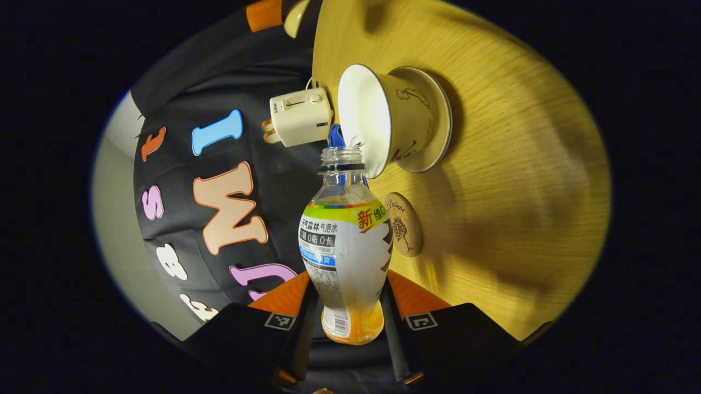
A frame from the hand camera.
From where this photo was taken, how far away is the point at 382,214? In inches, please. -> 3.8 inches
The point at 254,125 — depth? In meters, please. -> 0.624 meters
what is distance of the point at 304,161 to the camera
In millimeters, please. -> 675 millimeters
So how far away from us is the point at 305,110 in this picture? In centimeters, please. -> 39.3 centimeters
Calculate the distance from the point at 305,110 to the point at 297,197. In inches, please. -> 14.8 inches
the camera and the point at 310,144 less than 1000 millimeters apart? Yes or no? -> Yes
